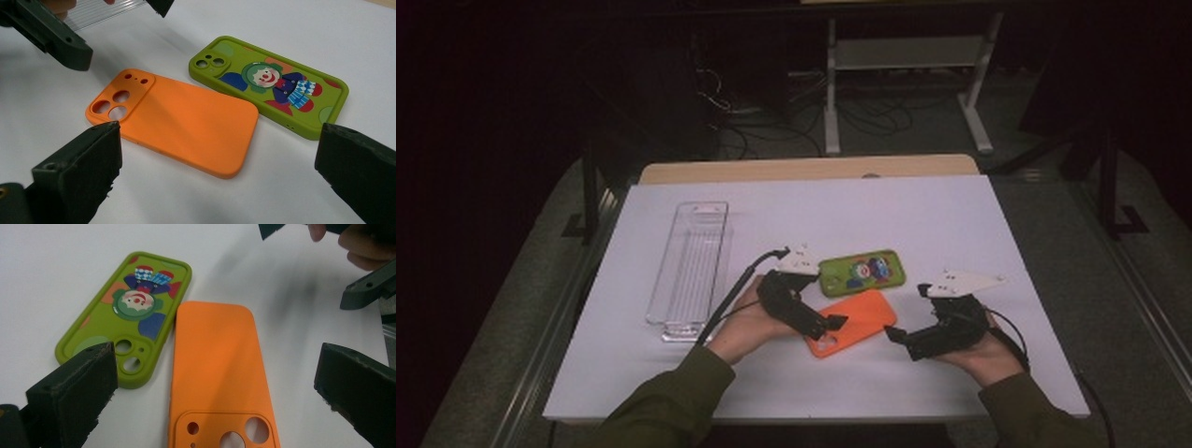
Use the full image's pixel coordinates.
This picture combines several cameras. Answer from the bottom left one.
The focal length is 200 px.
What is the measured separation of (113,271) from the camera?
227mm

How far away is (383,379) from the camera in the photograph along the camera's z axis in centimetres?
6.0

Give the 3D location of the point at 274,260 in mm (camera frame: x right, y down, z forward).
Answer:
(104, -103, 277)

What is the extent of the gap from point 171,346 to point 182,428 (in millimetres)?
72

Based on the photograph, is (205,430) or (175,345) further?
(175,345)

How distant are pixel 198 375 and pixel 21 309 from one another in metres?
0.173

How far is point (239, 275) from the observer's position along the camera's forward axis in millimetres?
250

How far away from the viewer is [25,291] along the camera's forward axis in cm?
19.6

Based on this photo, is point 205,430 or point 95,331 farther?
point 95,331

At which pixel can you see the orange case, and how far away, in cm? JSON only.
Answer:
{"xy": [219, 364], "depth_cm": 16.4}

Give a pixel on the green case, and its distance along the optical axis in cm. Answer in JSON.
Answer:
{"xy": [128, 317], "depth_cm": 17.9}

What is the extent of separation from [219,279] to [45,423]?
8.61 inches

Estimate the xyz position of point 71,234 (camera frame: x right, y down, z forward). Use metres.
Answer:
(-0.162, -0.130, 0.257)

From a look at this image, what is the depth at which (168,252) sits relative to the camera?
259 millimetres

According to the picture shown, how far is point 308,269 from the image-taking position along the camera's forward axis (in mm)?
276

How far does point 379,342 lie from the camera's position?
21.7 centimetres

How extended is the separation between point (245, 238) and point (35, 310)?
0.914 ft

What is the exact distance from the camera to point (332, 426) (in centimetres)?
15.9
